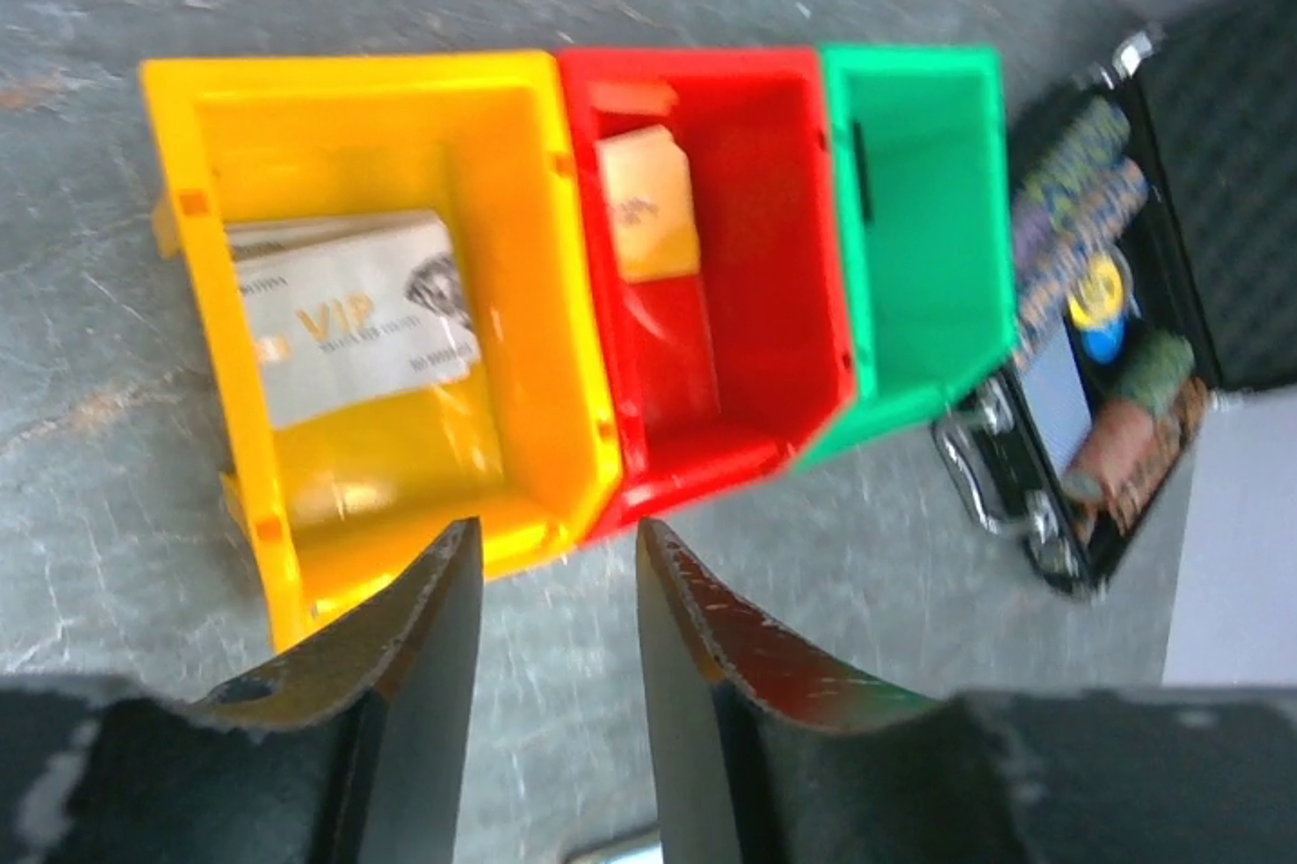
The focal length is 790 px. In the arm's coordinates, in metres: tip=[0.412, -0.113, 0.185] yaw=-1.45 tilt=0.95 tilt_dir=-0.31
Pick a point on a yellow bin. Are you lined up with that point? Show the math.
Yellow bin: at (297, 136)
Spot straight below the gripper: (336, 467)
Offset right in the picture ≈ -0.019 m
Offset up in the picture ≈ 0.111 m
Picture right, in the arm's axes = (cos(yaw), sin(yaw)) = (cos(-1.45), sin(-1.45)) = (0.121, -0.993)
Picture up, in the arm's axes = (-sin(yaw), cos(yaw)) = (0.993, 0.121)
Move = offset right × picture right + offset up × picture up = -0.019 × (0.121, -0.993) + 0.111 × (0.993, 0.121) = (0.108, 0.032) m
New position = tip + move = (0.412, -0.113) + (0.108, 0.032) = (0.520, -0.081) m
Length of the move = √(0.108² + 0.032²) = 0.113 m
Lined up (within 0.02 m)? 0.113 ≥ 0.02, so no
